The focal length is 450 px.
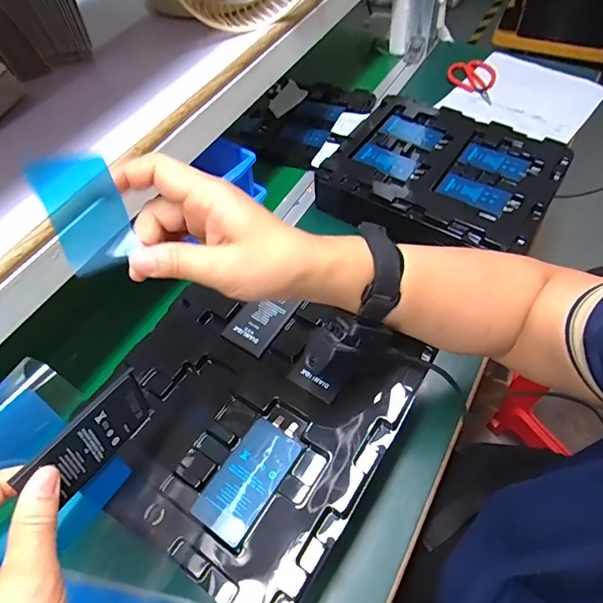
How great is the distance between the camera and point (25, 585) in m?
0.204

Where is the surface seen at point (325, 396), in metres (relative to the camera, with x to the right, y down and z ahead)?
(0.020, 0.077, 0.364)

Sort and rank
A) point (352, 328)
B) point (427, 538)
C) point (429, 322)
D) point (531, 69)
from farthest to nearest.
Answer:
point (531, 69), point (427, 538), point (429, 322), point (352, 328)

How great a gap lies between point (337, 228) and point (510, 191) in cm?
23.2

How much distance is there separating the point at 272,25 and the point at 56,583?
1.724 ft

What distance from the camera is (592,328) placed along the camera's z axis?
287 mm

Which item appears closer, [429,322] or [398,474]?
[429,322]

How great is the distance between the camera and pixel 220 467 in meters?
0.337

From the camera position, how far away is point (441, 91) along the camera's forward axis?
821 millimetres

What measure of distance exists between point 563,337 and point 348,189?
0.344 metres

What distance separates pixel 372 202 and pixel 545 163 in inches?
9.12

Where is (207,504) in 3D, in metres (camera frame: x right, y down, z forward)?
(-0.067, 0.145, 0.319)

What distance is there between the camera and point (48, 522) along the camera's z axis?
227 millimetres

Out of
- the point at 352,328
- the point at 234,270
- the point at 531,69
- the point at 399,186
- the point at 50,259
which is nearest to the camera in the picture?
the point at 234,270

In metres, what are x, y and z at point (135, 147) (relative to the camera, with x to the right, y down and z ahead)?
(-0.145, -0.135, 0.393)

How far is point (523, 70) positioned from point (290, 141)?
46.7cm

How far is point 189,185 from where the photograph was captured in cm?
26.0

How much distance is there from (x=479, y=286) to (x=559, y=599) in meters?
0.192

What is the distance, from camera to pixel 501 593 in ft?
0.920

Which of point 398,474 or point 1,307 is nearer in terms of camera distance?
point 1,307

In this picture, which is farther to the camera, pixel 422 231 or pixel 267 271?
pixel 422 231

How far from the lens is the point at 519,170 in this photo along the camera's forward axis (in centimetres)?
58.5

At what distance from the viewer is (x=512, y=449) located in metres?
0.571
